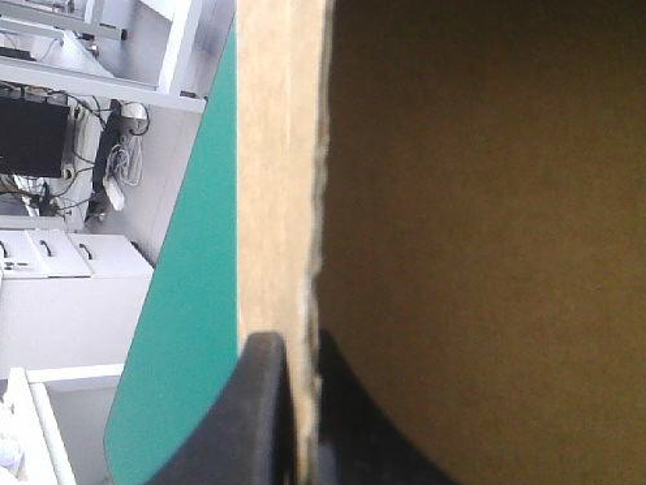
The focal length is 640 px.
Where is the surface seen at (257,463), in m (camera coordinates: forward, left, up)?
(0.076, 0.008, -0.026)

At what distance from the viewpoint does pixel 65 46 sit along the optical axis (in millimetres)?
3143

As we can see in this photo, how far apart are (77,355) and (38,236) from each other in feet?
1.757

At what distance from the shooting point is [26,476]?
1768 millimetres

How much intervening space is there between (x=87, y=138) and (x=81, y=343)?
1.130 meters

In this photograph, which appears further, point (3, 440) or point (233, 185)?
point (3, 440)

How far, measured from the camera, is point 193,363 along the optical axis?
1.851ft

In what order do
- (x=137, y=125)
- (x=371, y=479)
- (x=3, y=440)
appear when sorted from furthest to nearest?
(x=137, y=125), (x=3, y=440), (x=371, y=479)

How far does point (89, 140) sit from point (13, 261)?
3.146 feet

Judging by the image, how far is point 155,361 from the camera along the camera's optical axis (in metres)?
0.629

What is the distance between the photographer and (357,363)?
0.159 meters

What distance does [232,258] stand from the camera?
51.5cm

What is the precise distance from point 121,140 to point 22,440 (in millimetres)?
1710

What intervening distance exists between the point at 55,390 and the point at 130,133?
54.44 inches

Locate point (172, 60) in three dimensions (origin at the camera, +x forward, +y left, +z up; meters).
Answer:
(2.256, 0.538, 0.652)

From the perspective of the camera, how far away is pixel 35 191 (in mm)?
3465

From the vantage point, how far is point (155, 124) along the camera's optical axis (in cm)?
288.8

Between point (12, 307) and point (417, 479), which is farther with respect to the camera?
point (12, 307)

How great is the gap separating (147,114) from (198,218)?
2.542 metres

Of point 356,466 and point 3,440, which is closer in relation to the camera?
point 356,466

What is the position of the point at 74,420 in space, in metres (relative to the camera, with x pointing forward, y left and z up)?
(2.173, 0.835, -0.598)

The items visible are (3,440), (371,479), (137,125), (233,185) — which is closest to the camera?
(371,479)

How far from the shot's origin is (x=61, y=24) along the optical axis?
9.963ft
